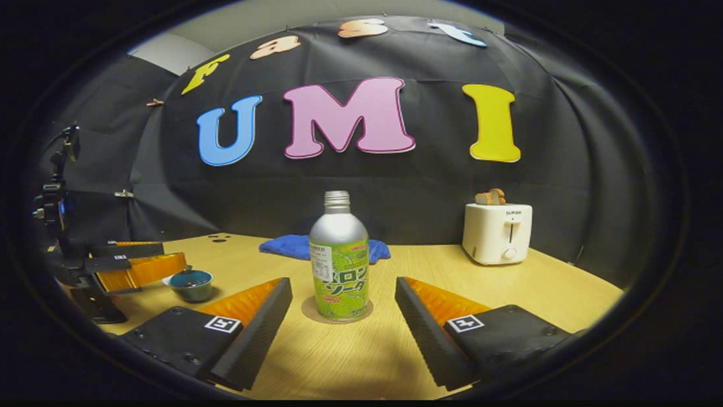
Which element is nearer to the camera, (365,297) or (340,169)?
(365,297)

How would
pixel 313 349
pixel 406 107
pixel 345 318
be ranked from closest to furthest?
pixel 313 349
pixel 345 318
pixel 406 107

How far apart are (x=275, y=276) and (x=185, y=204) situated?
661 millimetres

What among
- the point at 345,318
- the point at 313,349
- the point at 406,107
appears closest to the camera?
the point at 313,349

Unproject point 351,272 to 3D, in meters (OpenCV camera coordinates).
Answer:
(-0.010, 0.086, 0.208)

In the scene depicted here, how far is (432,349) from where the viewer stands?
0.061 meters

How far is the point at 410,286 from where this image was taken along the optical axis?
125mm

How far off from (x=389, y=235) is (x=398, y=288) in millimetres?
455

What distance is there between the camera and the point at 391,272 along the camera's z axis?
0.380 meters

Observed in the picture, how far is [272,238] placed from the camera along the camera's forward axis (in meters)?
0.646

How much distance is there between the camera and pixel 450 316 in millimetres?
80

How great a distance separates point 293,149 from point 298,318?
1.711 ft

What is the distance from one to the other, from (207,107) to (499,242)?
1120 mm

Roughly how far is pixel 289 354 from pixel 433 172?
0.553m

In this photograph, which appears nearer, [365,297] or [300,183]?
[365,297]

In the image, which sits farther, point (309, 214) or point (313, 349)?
point (309, 214)

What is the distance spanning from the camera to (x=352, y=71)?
48.7 centimetres

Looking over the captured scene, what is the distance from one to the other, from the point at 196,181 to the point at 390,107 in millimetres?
804

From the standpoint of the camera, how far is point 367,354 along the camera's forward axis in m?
0.142

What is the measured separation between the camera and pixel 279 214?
24.24 inches

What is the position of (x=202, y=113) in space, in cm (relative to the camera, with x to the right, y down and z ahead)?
(-64.8, -45.7, 51.8)

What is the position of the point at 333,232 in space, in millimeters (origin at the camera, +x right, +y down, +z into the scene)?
(-30, 34, 206)

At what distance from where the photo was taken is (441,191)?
0.535 m
